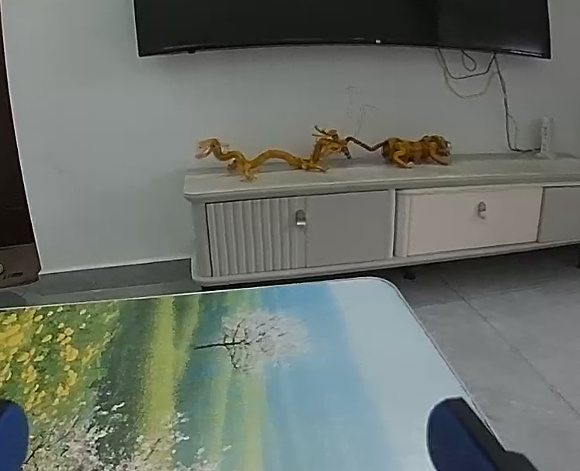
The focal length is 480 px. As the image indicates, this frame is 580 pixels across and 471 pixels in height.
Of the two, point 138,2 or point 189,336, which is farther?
point 138,2

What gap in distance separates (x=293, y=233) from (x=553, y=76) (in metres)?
1.381

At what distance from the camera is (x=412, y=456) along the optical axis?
34.1 cm

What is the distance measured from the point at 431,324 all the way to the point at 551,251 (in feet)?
3.064

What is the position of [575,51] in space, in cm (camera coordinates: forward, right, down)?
(175.2, 130.5, -82.8)

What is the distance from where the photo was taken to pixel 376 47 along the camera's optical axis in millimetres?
1584

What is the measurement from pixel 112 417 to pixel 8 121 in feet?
6.898

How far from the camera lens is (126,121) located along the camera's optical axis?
1.511m

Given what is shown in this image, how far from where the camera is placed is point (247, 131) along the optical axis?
1592 millimetres

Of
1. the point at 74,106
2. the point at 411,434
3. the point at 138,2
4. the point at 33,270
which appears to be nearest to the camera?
the point at 411,434

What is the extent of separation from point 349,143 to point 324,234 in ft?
1.171

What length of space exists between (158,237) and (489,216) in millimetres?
1179

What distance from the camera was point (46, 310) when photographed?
577mm

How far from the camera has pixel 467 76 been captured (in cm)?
168.4

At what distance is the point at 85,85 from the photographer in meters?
1.446

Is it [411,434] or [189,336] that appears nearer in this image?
[411,434]

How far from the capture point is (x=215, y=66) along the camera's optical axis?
4.929 feet

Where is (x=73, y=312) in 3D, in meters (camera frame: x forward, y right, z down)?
(0.575, -0.283, 0.100)

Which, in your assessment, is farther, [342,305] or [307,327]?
[342,305]

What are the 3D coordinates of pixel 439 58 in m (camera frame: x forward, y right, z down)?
(1.645, 0.570, -0.660)

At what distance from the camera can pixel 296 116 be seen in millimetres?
1605

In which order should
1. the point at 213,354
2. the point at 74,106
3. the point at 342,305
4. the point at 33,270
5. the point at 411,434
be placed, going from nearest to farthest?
the point at 411,434 < the point at 213,354 < the point at 342,305 < the point at 74,106 < the point at 33,270

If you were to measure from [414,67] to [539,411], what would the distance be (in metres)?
1.220
